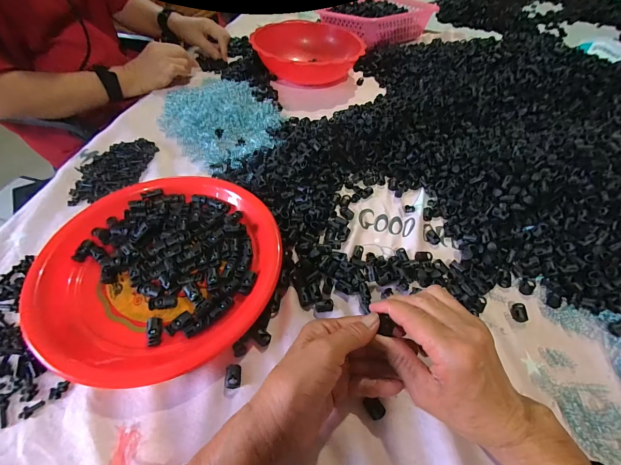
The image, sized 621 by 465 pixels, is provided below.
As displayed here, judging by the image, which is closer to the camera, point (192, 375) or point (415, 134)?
point (192, 375)

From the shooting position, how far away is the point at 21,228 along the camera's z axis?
0.36 meters

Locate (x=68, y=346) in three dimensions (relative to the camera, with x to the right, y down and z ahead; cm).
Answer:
(-22.5, 10.6, 26.8)

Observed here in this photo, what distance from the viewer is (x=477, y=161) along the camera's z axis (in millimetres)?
423

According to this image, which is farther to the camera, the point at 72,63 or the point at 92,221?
the point at 72,63

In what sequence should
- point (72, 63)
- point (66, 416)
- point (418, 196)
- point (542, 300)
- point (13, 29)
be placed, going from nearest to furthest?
point (66, 416)
point (542, 300)
point (418, 196)
point (13, 29)
point (72, 63)

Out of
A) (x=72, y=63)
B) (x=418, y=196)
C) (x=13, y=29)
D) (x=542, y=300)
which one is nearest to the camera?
(x=542, y=300)

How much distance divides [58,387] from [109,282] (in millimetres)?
105

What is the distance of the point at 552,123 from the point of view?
0.45 meters

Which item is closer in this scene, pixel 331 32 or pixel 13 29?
pixel 13 29

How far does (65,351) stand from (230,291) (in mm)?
152

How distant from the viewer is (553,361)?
0.30 meters

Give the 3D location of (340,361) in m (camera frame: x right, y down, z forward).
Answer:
(0.023, 0.098, 0.220)

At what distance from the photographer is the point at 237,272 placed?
1.092 feet

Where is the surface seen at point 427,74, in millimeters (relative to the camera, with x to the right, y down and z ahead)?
(243, -328, 598)

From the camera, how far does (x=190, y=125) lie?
486 millimetres

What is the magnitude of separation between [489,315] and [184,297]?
346mm

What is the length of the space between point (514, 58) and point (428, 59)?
15.5 cm

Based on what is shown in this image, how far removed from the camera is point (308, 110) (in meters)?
0.57

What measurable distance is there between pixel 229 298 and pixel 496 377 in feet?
0.82

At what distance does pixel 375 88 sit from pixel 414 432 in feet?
2.08

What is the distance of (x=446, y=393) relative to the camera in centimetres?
21.8

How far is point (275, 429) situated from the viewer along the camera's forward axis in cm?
20.0
